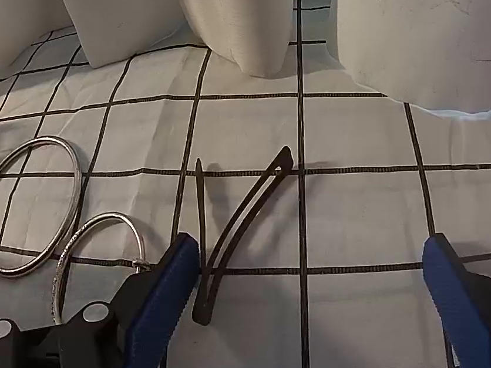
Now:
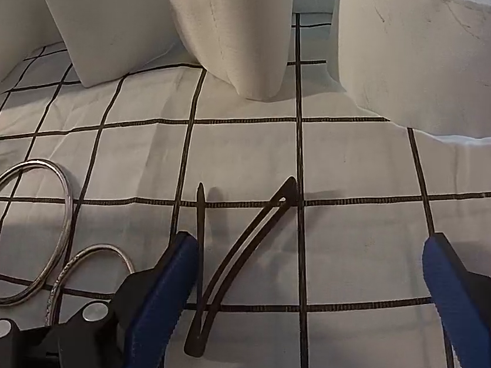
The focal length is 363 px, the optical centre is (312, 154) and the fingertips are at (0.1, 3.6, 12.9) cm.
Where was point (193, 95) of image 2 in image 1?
[198, 74]
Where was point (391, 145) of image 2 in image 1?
[388, 119]
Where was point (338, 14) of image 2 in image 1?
out of view
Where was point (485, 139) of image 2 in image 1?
[479, 115]
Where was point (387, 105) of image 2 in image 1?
[384, 81]
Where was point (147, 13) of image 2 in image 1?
out of view
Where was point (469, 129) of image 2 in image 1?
[463, 104]
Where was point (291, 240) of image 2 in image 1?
[291, 206]
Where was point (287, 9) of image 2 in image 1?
out of view
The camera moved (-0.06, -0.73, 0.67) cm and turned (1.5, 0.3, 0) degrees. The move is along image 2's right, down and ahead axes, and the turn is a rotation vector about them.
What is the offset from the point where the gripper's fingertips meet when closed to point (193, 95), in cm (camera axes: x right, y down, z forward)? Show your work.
In image 1: (198, 74)
Lens distortion: too large to triangulate
Depth by eye ~ 15.9 cm
Right of the camera ~ -5.5 cm
Down from the camera ~ -2.7 cm
Offset = (right, down, depth) - fingertips = (-5.5, -2.7, 15.9) - (0.1, 3.6, 12.9) = (-5.6, -6.3, 3.0) cm
Between the fingers? no
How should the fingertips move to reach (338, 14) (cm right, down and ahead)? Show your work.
In image 1: out of view, so can't triangulate
Depth by eye ~ 13.6 cm
Right of the camera ~ 1.0 cm
Down from the camera ~ -5.6 cm
Offset = (right, down, depth) - fingertips = (1.0, -5.6, 13.6) - (0.1, 3.6, 12.9) = (0.9, -9.2, 0.7) cm
Between the fingers? no
